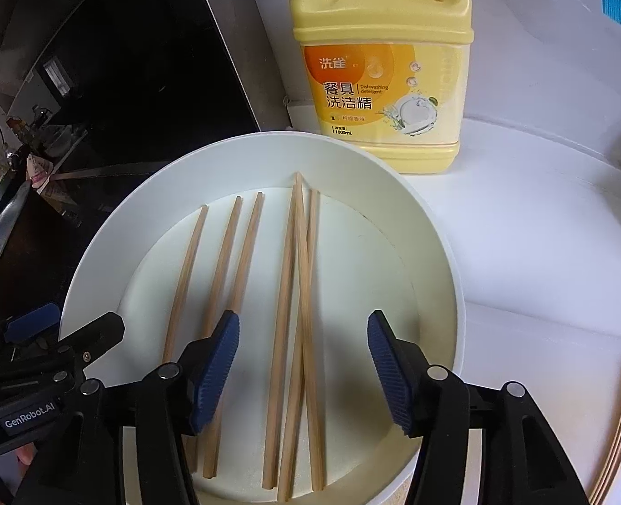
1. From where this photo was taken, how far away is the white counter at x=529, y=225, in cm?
About 20.9 centimeters.
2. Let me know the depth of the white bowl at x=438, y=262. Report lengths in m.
About 0.137 meters.
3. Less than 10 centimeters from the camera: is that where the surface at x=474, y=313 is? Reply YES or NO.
NO.
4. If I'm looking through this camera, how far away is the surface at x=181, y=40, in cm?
About 18.7 centimeters.
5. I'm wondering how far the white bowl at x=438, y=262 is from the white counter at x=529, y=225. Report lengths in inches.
About 6.5 inches.
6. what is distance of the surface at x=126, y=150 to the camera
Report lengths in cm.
About 37.1 centimeters.
